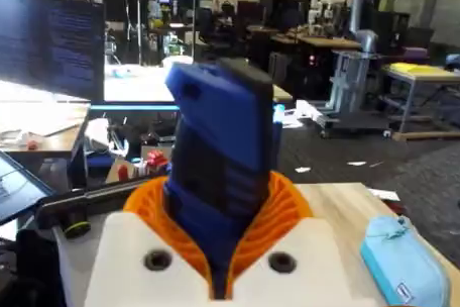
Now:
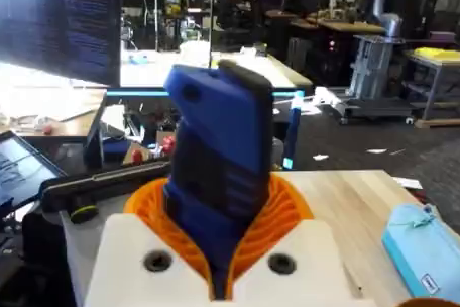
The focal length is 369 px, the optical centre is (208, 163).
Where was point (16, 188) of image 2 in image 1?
[1, 204]
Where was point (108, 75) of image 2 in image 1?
[92, 89]
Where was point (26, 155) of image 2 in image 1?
[11, 170]
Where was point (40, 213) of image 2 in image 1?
[34, 230]
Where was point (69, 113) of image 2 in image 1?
[53, 128]
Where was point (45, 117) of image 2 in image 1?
[29, 132]
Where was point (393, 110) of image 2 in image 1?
[372, 123]
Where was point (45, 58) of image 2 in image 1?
[29, 73]
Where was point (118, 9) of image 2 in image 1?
[102, 25]
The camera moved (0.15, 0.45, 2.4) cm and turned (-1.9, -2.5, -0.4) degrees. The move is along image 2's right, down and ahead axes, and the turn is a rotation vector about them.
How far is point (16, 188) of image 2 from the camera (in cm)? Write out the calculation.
Match in image 1: (1, 204)
Lens distortion: small
With the camera's turn undone = (1, 204) rotated by (1.9, 2.5, 0.4) degrees = (22, 190)
Shift in x = 22 − 16 = 6 px, too small to triangulate
Depth ≈ 89.3 cm
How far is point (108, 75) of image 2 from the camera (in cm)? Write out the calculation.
Match in image 1: (92, 89)
Lens distortion: small
With the camera's turn undone = (92, 89) rotated by (1.9, 2.5, 0.4) degrees = (109, 76)
Shift in x = 109 − 108 = 1 px, too small to triangulate
Depth ≈ 163.1 cm
